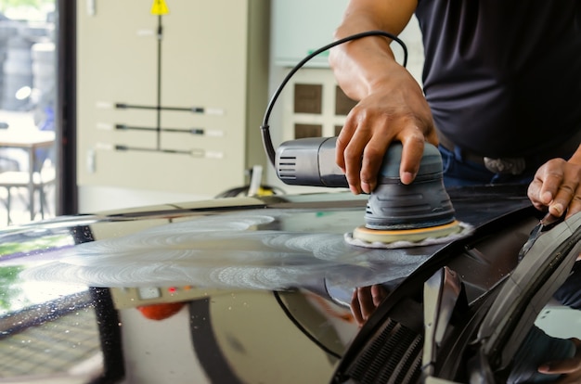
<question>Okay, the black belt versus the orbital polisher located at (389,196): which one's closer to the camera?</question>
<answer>The orbital polisher</answer>
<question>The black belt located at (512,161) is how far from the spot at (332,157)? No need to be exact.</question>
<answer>2ft</answer>
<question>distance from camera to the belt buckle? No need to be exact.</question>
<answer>6ft</answer>
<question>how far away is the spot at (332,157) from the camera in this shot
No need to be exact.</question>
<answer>4ft</answer>
